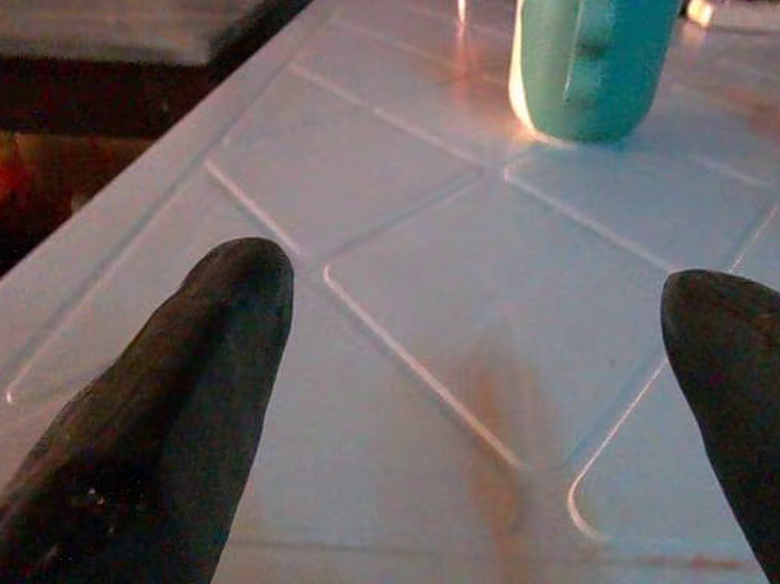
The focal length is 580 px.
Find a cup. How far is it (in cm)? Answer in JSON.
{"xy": [599, 0], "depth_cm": 24.1}
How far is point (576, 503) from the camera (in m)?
0.13
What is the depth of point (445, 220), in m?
0.23
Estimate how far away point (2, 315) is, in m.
0.17
